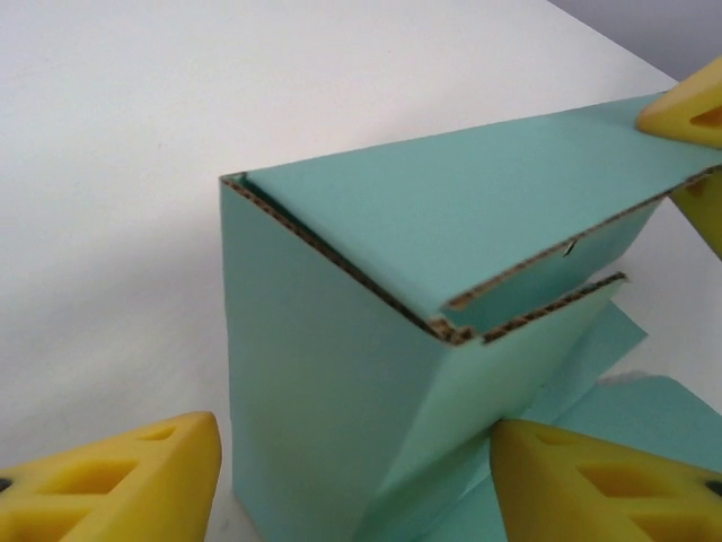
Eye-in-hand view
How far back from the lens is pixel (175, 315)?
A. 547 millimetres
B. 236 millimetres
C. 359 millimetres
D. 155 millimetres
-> D.
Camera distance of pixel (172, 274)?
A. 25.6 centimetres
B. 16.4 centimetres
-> B.
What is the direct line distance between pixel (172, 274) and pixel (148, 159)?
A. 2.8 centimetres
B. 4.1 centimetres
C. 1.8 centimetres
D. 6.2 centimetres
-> D.
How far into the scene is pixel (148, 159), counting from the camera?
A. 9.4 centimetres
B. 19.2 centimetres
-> B.
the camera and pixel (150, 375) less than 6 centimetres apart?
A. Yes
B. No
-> B.
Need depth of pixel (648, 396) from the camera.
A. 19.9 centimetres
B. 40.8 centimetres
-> A.
